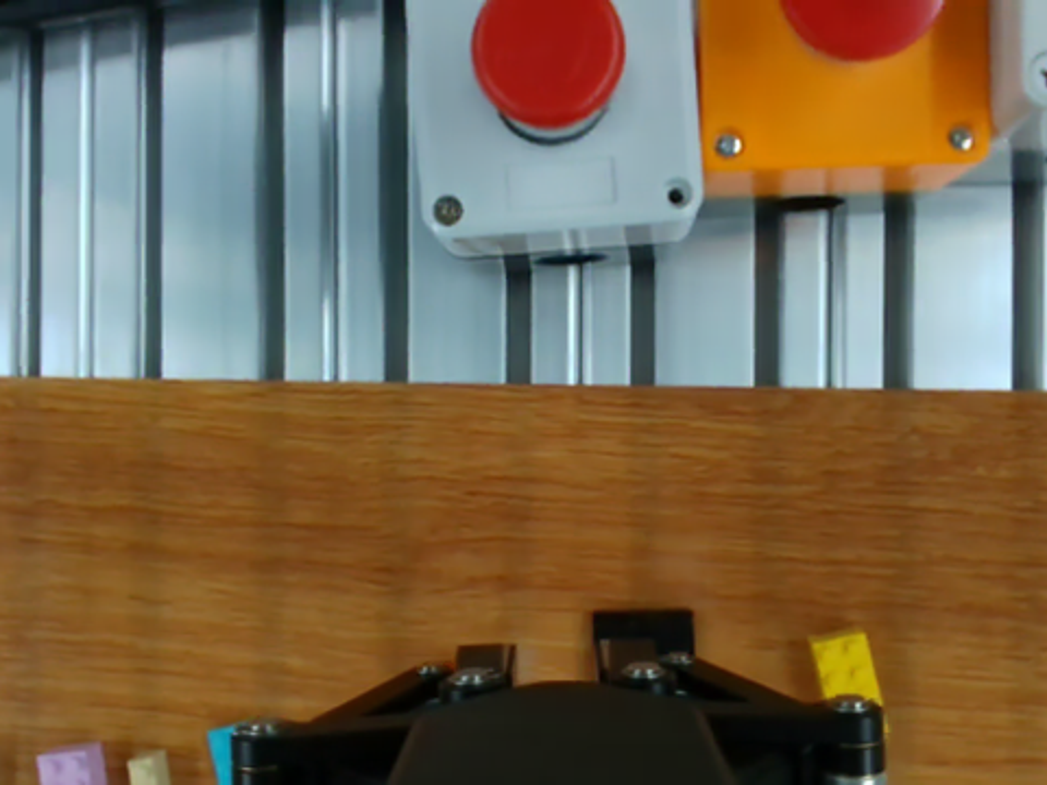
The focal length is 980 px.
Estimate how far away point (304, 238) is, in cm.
32.1
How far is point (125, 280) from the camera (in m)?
0.323
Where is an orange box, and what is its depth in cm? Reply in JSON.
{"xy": [851, 121], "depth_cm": 25.0}
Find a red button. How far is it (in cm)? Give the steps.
Position in the image: (546, 62)
Edges: (474, 68), (622, 68)
Apparent span = 622 - 474 = 148 px
Physical span ≈ 3.3 cm
Depth = focal length · physical span / apparent span = 980 · 3.3 / 148 = 21.9 cm
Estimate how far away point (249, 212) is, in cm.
32.2
